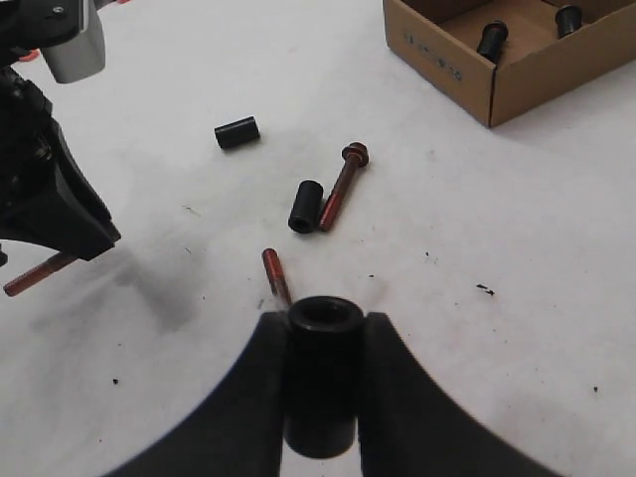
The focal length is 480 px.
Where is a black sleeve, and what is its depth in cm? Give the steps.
Location: (324, 374)
Endpoints: (316, 458), (328, 296)
Size in the image = sqrt((328 - 316)^2 + (458 - 296)^2) = 162 px
Physical size ≈ 3.6 cm
Depth = focal length * physical size / size in the image = 480 * 3.6 / 162 = 10.7 cm
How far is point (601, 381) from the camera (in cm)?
23.0
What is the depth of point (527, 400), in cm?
23.0
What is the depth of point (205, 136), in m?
0.41
